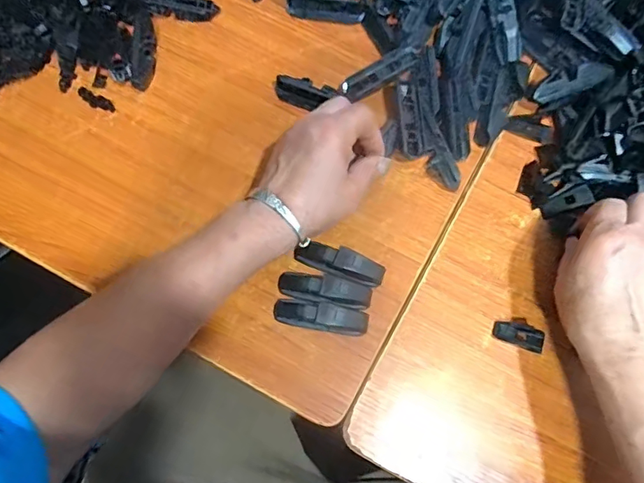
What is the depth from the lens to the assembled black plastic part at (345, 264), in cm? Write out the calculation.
Edge pixels: (295, 249), (383, 278)
Real span across the line of sight: about 7.7 cm
Span in the image = sqrt((383 - 295)^2 + (278 - 249)^2) = 93 px
Focal length: about 480 px
Distance = focal length * real span / span in the image = 480 * 7.7 / 93 = 39.7 cm
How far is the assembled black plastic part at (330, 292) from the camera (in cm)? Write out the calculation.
Edge pixels: (278, 279), (371, 295)
Real span across the line of sight: about 7.8 cm
Span in the image = sqrt((371 - 278)^2 + (295 - 279)^2) = 94 px
Distance = focal length * real span / span in the image = 480 * 7.8 / 94 = 39.8 cm
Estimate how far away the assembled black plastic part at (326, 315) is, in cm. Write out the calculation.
Edge pixels: (273, 308), (368, 322)
Real span across the line of sight: about 7.8 cm
Span in the image = sqrt((368 - 273)^2 + (322 - 308)^2) = 96 px
Distance = focal length * real span / span in the image = 480 * 7.8 / 96 = 39.0 cm
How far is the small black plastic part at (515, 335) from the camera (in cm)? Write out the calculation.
Edge pixels: (493, 323), (544, 342)
Real span across the line of sight: about 4.5 cm
Span in the image = sqrt((544 - 493)^2 + (342 - 323)^2) = 54 px
Distance = focal length * real span / span in the image = 480 * 4.5 / 54 = 40.0 cm
